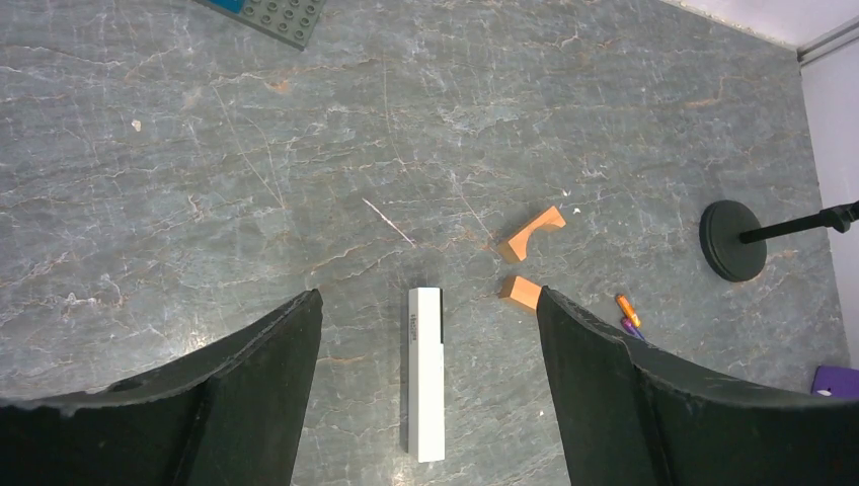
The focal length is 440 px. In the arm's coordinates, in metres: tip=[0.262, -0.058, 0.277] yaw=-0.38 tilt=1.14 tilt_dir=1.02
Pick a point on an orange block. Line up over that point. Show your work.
Orange block: at (550, 222)
Spot straight below the gripper: (329, 329)
Error right in the picture: about 0.225 m
Error up in the picture: about 0.114 m
Picture right, in the arm's axes = (cos(yaw), sin(yaw)) = (cos(-0.38), sin(-0.38)) = (0.929, -0.371)
Picture up, in the arm's axes = (-sin(yaw), cos(yaw)) = (0.371, 0.929)
Move = error right * picture right + error up * picture up = 0.225 * (0.929, -0.371) + 0.114 * (0.371, 0.929) = (0.251, 0.022) m
Goal = tip + move = (0.262, -0.058) + (0.251, 0.022) = (0.513, -0.036) m
Distance to move = sqrt(0.251^2 + 0.022^2) = 0.252 m
Lined up to begin with (within 0.02 m)? 0.252 >= 0.02, so no
